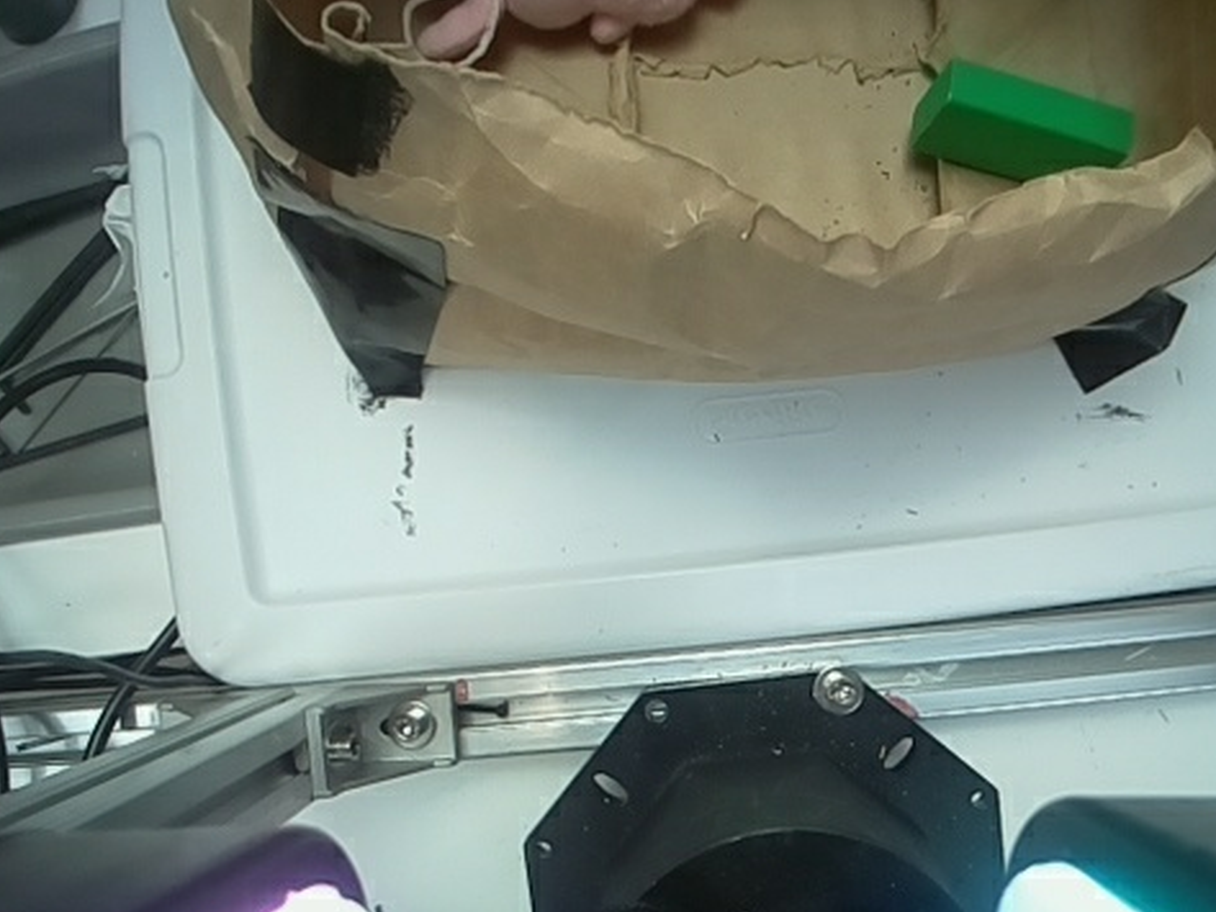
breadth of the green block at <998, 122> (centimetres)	2.9
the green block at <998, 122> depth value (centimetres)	25.1
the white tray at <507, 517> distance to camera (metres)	0.298
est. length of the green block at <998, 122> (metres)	0.066
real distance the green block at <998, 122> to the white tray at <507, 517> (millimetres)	202
